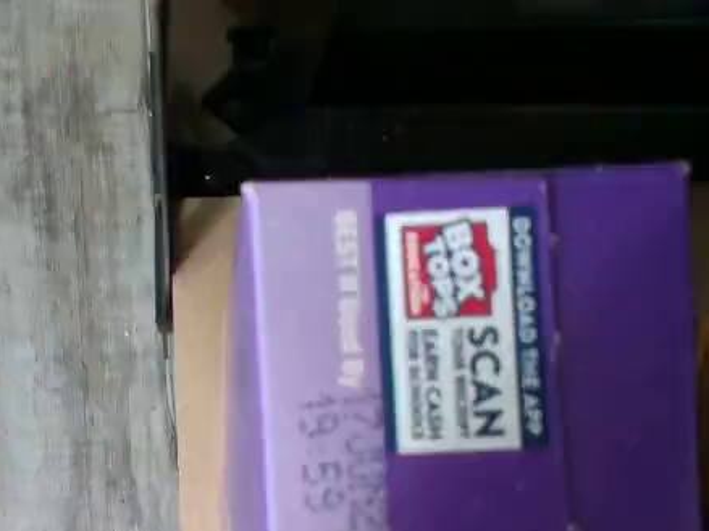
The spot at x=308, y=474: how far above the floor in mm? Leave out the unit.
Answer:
275
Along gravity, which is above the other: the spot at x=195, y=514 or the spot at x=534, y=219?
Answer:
spot at x=534, y=219
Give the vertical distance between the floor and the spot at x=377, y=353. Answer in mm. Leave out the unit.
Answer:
276
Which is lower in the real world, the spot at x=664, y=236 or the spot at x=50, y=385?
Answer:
spot at x=50, y=385
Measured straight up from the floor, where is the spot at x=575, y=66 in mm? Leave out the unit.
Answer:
134
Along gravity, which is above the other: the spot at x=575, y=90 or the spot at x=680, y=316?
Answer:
spot at x=680, y=316
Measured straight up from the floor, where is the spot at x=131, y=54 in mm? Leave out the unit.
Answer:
0
